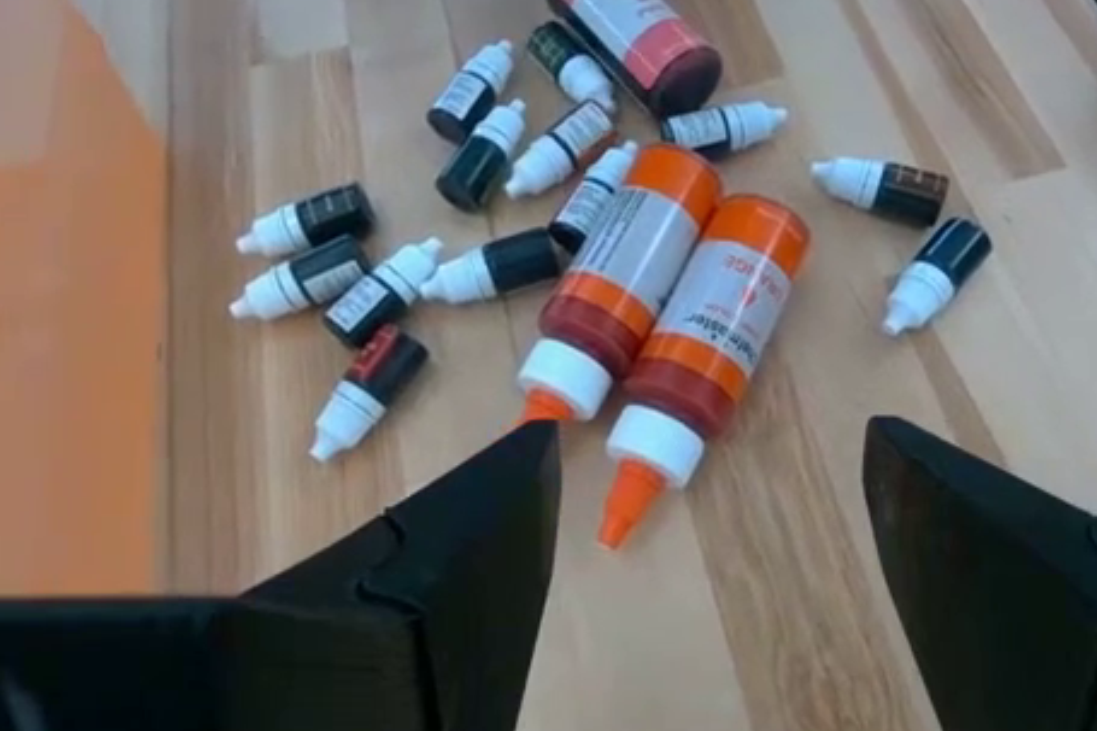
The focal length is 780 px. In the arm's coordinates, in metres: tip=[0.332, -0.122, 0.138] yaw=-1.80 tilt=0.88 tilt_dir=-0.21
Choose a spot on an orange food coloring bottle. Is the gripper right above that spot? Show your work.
Orange food coloring bottle: pixel (685, 384)
Where the gripper would land: (692, 628)
Gap right in the image: about -0.001 m
Gap up in the image: about 0.062 m
Image right, in the arm's axes = (cos(yaw), sin(yaw)) = (cos(-1.80), sin(-1.80)) = (-0.227, -0.974)
Image up, in the arm's axes = (-sin(yaw), cos(yaw)) = (0.974, -0.227)
Move = gap right * image right + gap up * image up = -0.001 * (-0.227, -0.974) + 0.062 * (0.974, -0.227) = (0.061, -0.013) m
New position = tip + move = (0.332, -0.122) + (0.061, -0.013) = (0.393, -0.135) m
Length of the move = sqrt(0.061^2 + (-0.013)^2) = 0.062 m
Lined up (within 0.02 m)? 0.062 >= 0.02, so no
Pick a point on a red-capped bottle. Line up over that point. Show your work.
Red-capped bottle: pixel (654, 51)
Where the gripper would land: (692, 628)
Gap right in the image: about -0.010 m
Gap up in the image: about 0.199 m
Image right, in the arm's axes = (cos(yaw), sin(yaw)) = (cos(-1.80), sin(-1.80)) = (-0.227, -0.974)
Image up, in the arm's axes = (-sin(yaw), cos(yaw)) = (0.974, -0.227)
Move = gap right * image right + gap up * image up = -0.010 * (-0.227, -0.974) + 0.199 * (0.974, -0.227) = (0.196, -0.035) m
New position = tip + move = (0.332, -0.122) + (0.196, -0.035) = (0.528, -0.157) m
Length of the move = sqrt(0.196^2 + (-0.035)^2) = 0.199 m
Lined up before the move (within 0.02 m)? 0.199 >= 0.02, so no
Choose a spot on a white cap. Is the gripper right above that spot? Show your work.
White cap: pixel (562, 372)
Where the gripper would land: (692, 628)
Gap right in the image: about -0.038 m
Gap up in the image: about 0.068 m
Image right, in the arm's axes = (cos(yaw), sin(yaw)) = (cos(-1.80), sin(-1.80)) = (-0.227, -0.974)
Image up, in the arm's axes = (-sin(yaw), cos(yaw)) = (0.974, -0.227)
Move = gap right * image right + gap up * image up = -0.038 * (-0.227, -0.974) + 0.068 * (0.974, -0.227) = (0.075, 0.022) m
New position = tip + move = (0.332, -0.122) + (0.075, 0.022) = (0.407, -0.100) m
Length of the move = sqrt(0.075^2 + 0.022^2) = 0.078 m
Lined up (within 0.02 m)? 0.078 >= 0.02, so no
